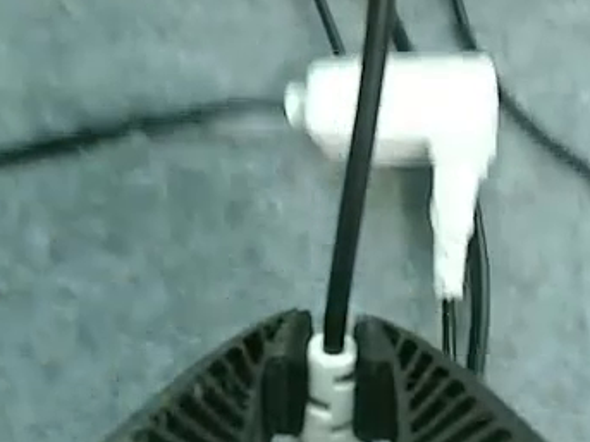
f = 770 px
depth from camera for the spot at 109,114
About 23.7 centimetres

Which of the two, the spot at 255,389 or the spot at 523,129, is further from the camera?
The spot at 523,129

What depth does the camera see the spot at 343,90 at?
About 19.7 centimetres

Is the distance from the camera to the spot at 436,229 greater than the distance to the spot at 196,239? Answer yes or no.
No

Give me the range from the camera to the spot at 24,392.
About 22.1 centimetres

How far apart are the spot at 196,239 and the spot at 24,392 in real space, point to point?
About 6.0 centimetres

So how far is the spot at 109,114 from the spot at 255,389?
About 14.7 centimetres

